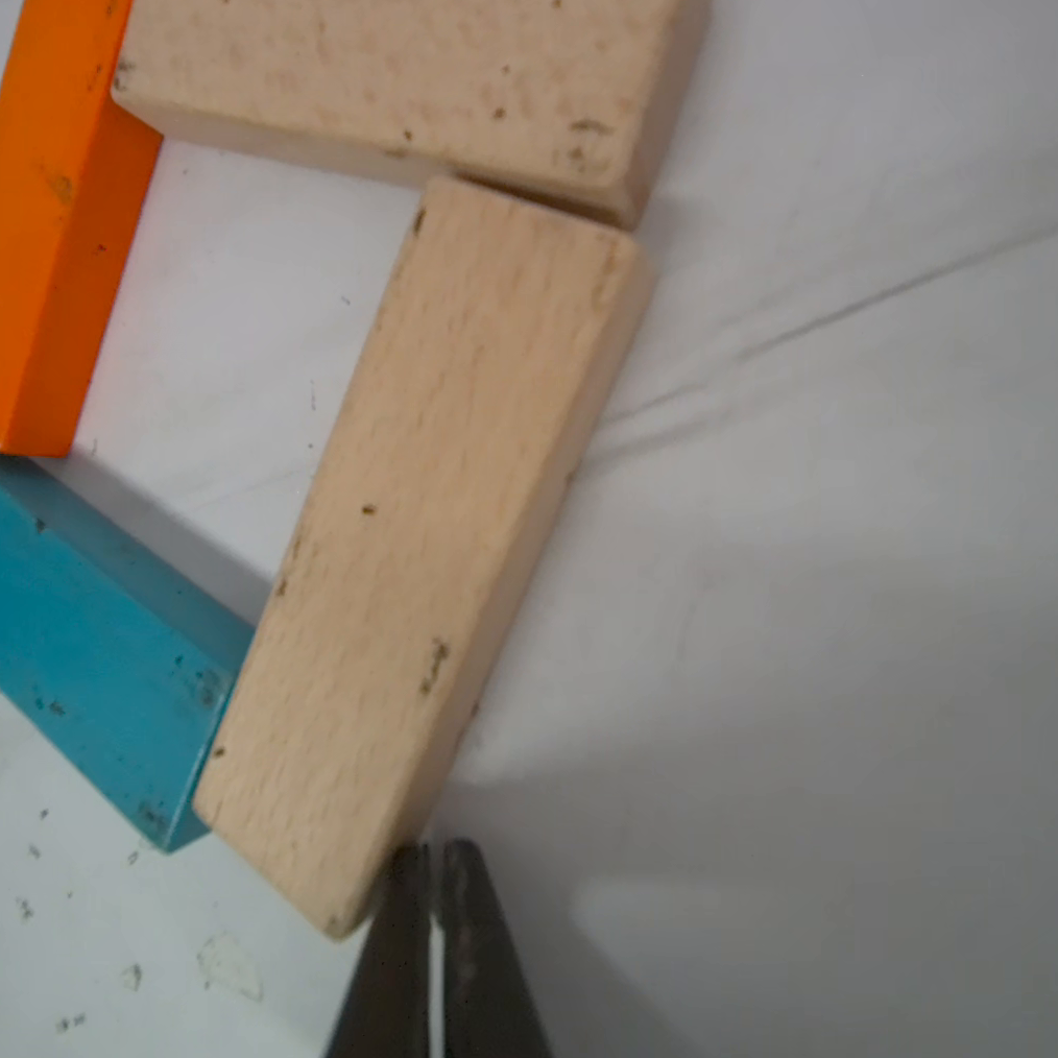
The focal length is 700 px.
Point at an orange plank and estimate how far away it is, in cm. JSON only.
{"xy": [68, 155], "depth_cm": 11.9}
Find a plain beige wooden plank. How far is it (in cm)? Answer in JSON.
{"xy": [402, 46], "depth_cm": 9.3}
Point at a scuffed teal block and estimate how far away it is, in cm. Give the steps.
Pixel: (102, 642)
Edge pixels: (1, 688), (142, 547)
Size in pixels = sqrt((142 - 1)**2 + (688 - 547)**2) = 199 px
Actual size ~ 3.2 cm
Distance = focal length * actual size / size in pixels = 700 * 3.2 / 199 = 11.3 cm
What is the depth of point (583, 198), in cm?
8.3
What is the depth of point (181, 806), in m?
0.103
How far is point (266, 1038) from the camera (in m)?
0.111
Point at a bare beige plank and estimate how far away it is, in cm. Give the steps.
Pixel: (520, 286)
Edge pixels: (276, 885), (551, 210)
Size in pixels = sqrt((551 - 276)**2 + (885 - 210)**2) = 729 px
Actual size ~ 8.7 cm
Distance = focal length * actual size / size in pixels = 700 * 8.7 / 729 = 8.4 cm
